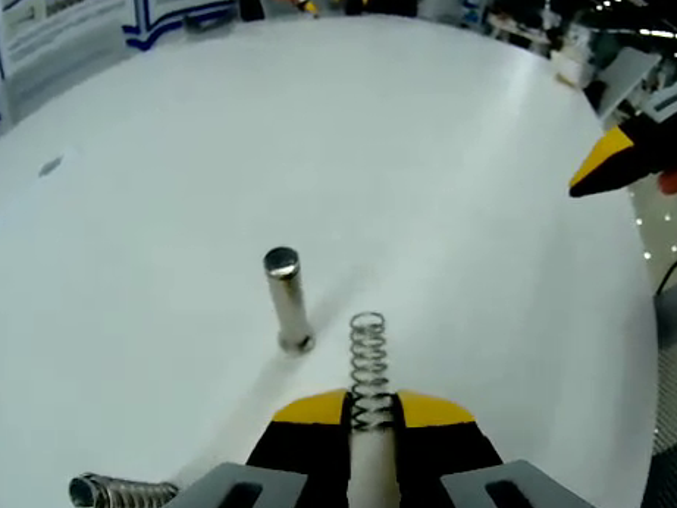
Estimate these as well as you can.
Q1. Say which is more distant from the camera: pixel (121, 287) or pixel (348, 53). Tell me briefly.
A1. The more distant is pixel (348, 53).

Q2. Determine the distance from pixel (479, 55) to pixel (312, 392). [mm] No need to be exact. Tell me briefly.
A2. Close to 889 mm.

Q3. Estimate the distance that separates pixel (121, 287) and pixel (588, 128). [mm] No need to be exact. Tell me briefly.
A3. ~647 mm

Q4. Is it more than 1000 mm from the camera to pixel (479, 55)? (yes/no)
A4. No

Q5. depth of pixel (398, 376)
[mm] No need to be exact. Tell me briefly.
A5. I'd estimate 130 mm.

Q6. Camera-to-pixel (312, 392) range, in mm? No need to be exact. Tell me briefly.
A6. About 124 mm from the camera.

